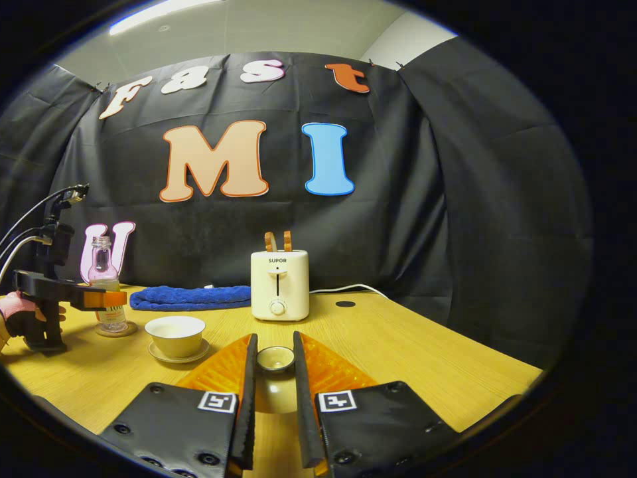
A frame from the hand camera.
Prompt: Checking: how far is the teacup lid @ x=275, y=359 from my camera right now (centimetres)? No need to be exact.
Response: roughly 12 cm

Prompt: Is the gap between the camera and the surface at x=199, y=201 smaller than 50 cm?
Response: no

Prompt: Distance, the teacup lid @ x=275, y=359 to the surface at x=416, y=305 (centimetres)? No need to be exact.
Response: roughly 73 cm

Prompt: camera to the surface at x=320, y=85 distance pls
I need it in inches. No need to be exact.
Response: roughly 30 in

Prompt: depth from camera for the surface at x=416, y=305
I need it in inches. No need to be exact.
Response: roughly 28 in

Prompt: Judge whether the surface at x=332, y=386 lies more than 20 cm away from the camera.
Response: no

